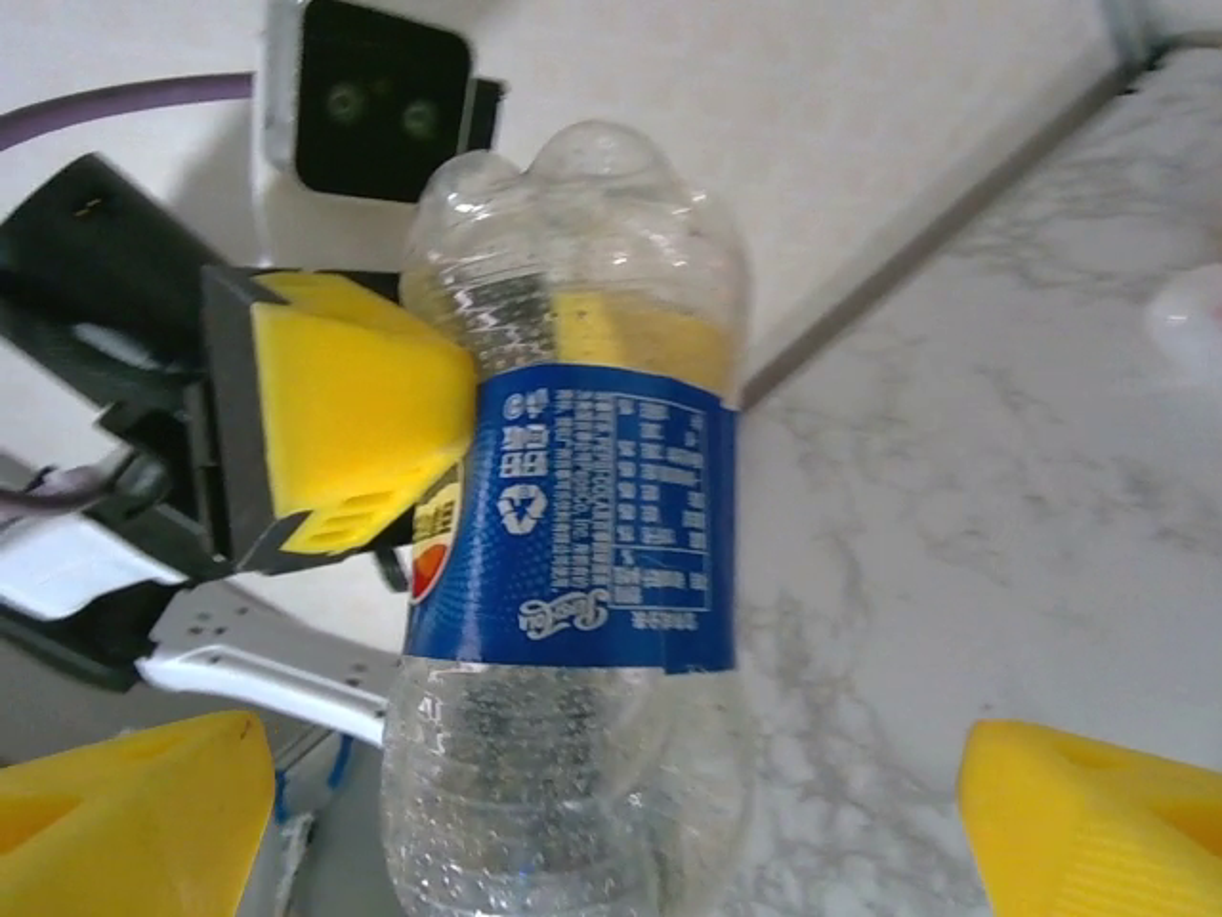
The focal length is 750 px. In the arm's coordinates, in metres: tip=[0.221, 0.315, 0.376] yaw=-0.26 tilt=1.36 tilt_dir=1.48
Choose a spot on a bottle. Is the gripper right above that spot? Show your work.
Bottle: pixel (573, 554)
Going straight down, the gripper lands at: (705, 816)
Offset right in the image ~ 0.000 m
Offset up in the image ~ 0.026 m
Image right, in the arm's axes = (cos(yaw), sin(yaw)) = (cos(-0.26), sin(-0.26)) = (0.966, -0.257)
Image up, in the arm's axes = (-sin(yaw), cos(yaw)) = (0.257, 0.966)
Move = offset right * image right + offset up * image up = 0.000 * (0.966, -0.257) + 0.026 * (0.257, 0.966) = (0.007, 0.025) m
Target = tip + move = (0.221, 0.315) + (0.007, 0.025) = (0.228, 0.340) m
Distance to move = sqrt(0.007**2 + 0.025**2) = 0.026 m
Lined up (within 0.02 m)? 0.026 >= 0.02, so no
